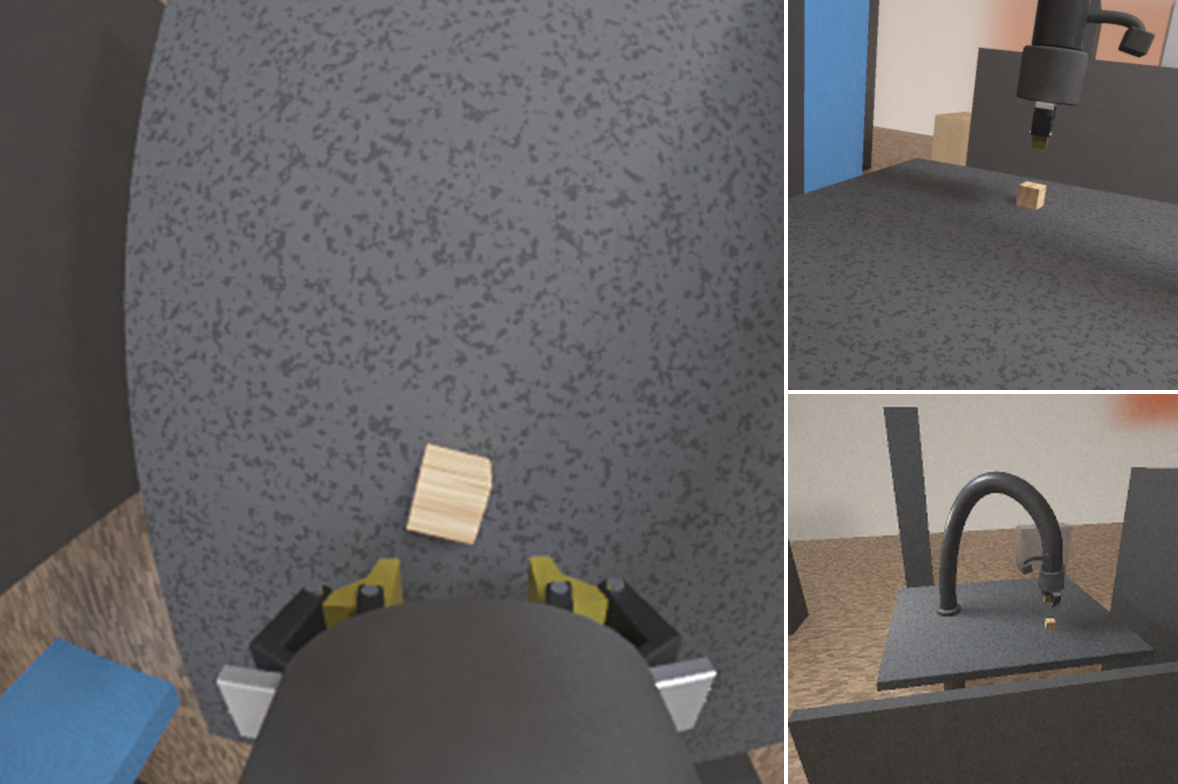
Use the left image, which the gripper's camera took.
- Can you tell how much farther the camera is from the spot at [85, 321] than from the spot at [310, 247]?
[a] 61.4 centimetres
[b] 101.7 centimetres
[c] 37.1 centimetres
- c
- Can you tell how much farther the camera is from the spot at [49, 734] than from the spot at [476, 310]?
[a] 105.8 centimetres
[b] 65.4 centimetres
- b
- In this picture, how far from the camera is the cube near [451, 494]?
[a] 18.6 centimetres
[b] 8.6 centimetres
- a
